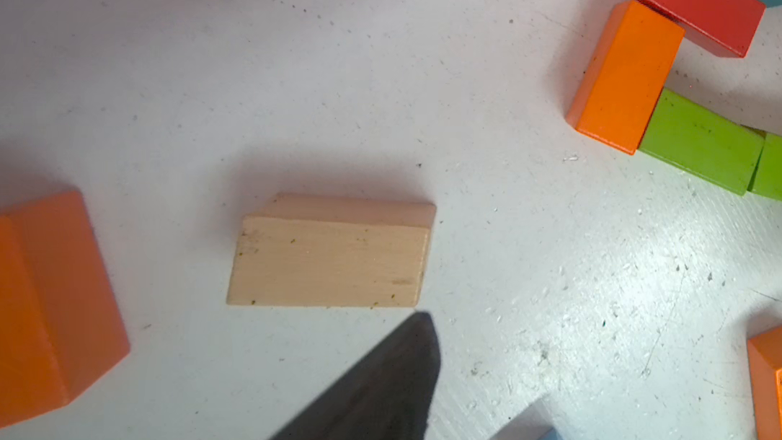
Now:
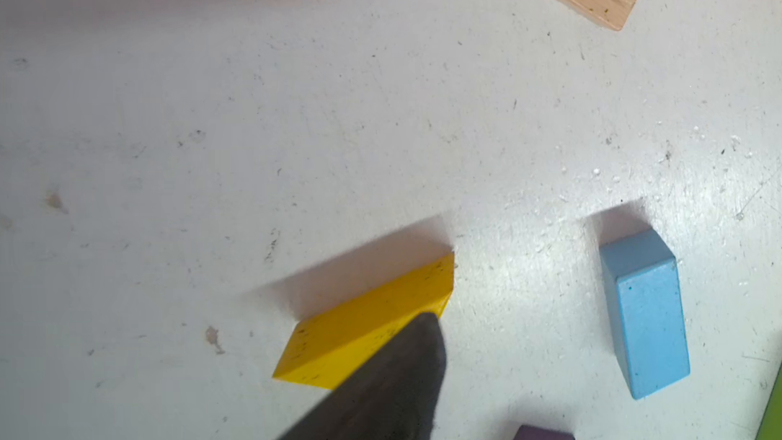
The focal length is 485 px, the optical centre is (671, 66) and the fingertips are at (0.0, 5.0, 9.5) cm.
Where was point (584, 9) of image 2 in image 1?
[370, 305]
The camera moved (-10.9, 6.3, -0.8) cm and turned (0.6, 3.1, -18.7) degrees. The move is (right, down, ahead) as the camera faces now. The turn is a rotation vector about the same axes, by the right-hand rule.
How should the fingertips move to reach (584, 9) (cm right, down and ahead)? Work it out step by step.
Match in image 1: (370, 305)
Lens distortion: small
With the camera's turn undone = (370, 305) rotated by (-0.6, -3.1, 18.7) degrees = (266, 202)
Parallax in x = 266 − 584 = -318 px
Pixels from centre = 266 − 671 = -405 px
Depth = (focal length × move right − pixels from centre × move ahead) ÷ parallax = (485 × (-10.9) − (-405) × (-0.8)) ÷ (-318) = (-5286.5 − 324) ÷ (-318) = -5610.5 ÷ (-318) = 17.6 cm
Right of the camera ≈ -3.1 cm
Down from the camera ≈ -1.9 cm
From the fingertips = (right, down, depth) − fingertips = (-3.1, -1.9, 17.6) − (0.0, 5.0, 9.5) = (-3.1, -6.9, 8.1) cm
Is that point where the fingertips would close? no
